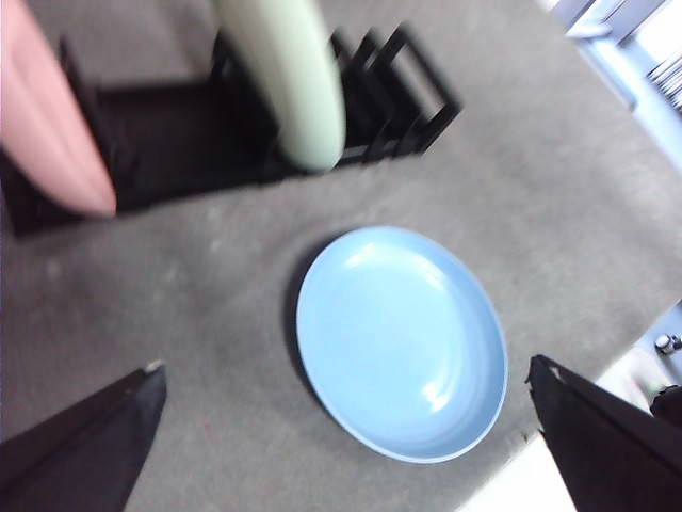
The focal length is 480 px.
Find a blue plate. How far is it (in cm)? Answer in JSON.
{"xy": [401, 341], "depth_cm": 42.2}
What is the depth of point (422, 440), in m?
0.381
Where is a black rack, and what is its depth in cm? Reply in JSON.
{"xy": [188, 138], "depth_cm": 42.5}
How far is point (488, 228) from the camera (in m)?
0.549
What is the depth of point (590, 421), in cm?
9.5
